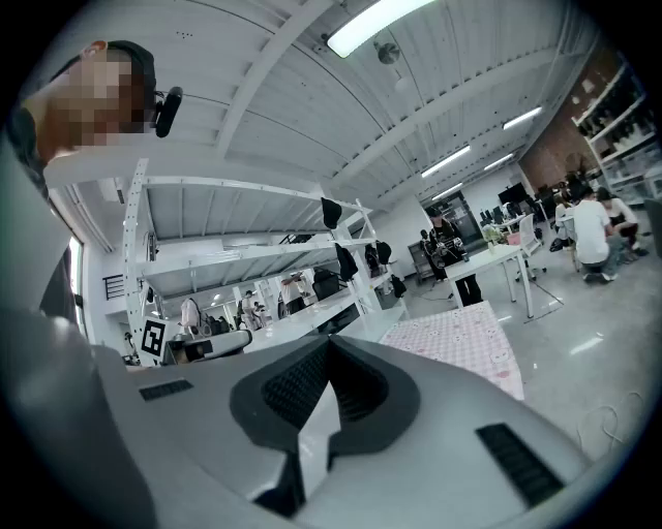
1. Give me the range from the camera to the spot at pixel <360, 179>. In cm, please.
Around 287.4 cm.
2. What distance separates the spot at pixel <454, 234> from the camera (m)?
Depth: 1.717 m.
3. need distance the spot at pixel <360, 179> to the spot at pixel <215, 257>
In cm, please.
Straight line: 301.2 cm.
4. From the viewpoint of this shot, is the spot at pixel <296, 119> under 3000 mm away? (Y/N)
Y
